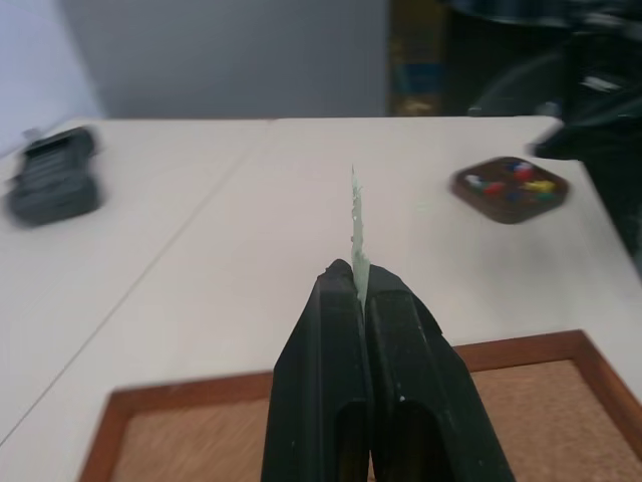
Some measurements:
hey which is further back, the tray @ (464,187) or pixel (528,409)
the tray @ (464,187)

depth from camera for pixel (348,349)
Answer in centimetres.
roughly 6.3 centimetres

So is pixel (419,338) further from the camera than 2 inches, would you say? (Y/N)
Y

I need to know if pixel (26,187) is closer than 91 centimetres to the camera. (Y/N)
Y

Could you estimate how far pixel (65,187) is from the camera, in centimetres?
roughly 41.9 centimetres

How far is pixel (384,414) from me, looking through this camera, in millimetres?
roughly 60 millimetres

